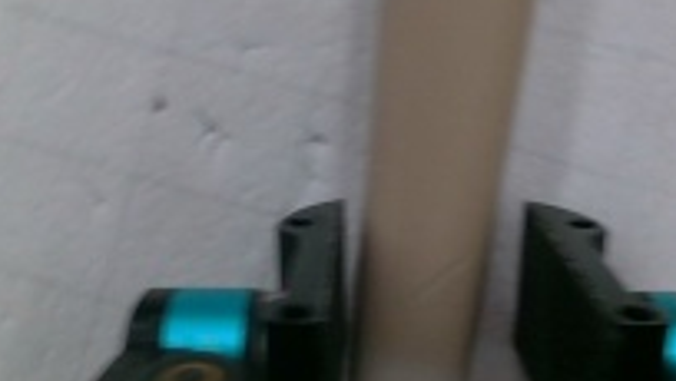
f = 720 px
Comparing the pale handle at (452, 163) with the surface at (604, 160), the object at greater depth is the surface at (604, 160).
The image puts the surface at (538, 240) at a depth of 8.6 centimeters.
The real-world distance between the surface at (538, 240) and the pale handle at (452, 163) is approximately 1.5 centimeters.
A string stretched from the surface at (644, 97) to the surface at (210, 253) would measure 7.1 centimeters.
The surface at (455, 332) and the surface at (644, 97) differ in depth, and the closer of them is the surface at (455, 332).
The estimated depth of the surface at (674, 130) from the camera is 10.9 centimeters.
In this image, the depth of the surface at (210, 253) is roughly 11.1 centimeters.
